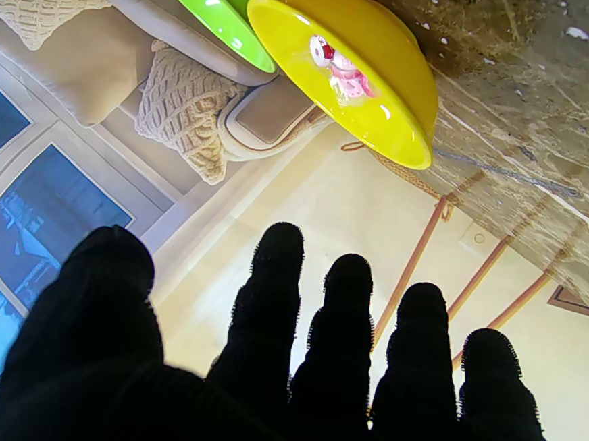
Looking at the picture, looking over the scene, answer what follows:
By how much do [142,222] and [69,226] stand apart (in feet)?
0.393

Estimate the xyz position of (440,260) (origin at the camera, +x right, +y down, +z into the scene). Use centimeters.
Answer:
(22.0, 6.0, 55.2)

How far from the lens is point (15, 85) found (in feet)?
2.200

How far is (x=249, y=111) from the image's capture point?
0.612 metres

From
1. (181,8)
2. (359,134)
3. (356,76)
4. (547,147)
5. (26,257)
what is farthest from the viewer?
(181,8)

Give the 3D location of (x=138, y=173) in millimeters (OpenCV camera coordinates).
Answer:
(-252, -76, 600)

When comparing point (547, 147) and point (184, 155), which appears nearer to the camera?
point (547, 147)

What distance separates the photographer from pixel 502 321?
0.519 m

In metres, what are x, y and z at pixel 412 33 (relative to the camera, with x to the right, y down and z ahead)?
(0.066, -0.105, 0.205)

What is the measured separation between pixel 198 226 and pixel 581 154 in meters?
0.495

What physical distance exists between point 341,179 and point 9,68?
643 millimetres

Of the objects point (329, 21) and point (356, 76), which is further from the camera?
point (356, 76)

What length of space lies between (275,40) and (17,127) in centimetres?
61.2

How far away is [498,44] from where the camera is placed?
16.7 centimetres

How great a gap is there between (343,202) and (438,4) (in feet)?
1.394

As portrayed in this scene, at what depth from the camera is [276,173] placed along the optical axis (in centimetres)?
60.4

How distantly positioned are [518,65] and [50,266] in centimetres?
64.8

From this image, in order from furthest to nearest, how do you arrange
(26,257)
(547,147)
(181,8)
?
1. (181,8)
2. (26,257)
3. (547,147)

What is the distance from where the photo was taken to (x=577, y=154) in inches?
7.61

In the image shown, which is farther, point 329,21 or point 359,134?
point 359,134

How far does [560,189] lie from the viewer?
24.0 centimetres

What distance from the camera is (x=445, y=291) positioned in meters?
0.543

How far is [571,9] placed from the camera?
12.5cm
